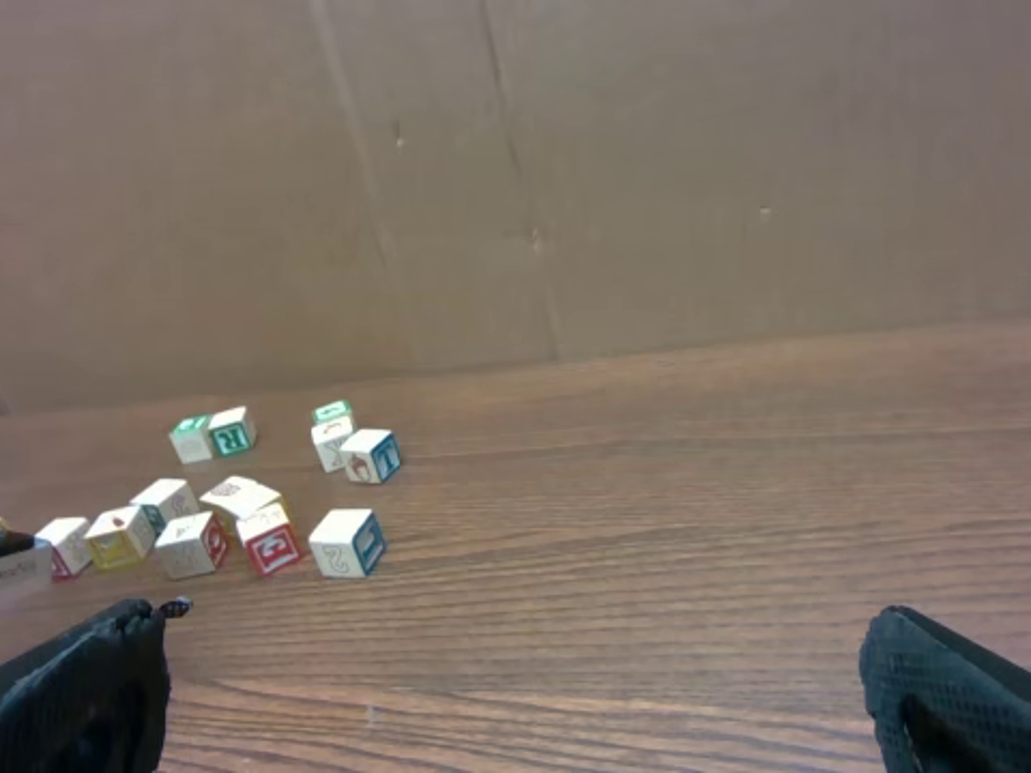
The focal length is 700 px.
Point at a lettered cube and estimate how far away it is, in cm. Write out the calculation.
Location: (267, 529)
Endpoints: (256, 511), (282, 568)
Span in pixels = √((282 − 256)² + (568 − 511)²) = 63 px
Physical span ≈ 4.0 cm
Distance = focal length × physical span ÷ span in pixels = 700 × 4.0 ÷ 63 = 44.4 cm
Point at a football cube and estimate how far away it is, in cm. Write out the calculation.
Location: (119, 537)
Endpoints: (88, 546), (150, 529)
Span in pixels = √((150 − 88)² + (546 − 529)²) = 64 px
Physical span ≈ 4.3 cm
Distance = focal length × physical span ÷ span in pixels = 700 × 4.3 ÷ 64 = 47.0 cm
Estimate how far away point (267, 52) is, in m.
0.597
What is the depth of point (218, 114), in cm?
63.6
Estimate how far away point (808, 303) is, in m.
0.581
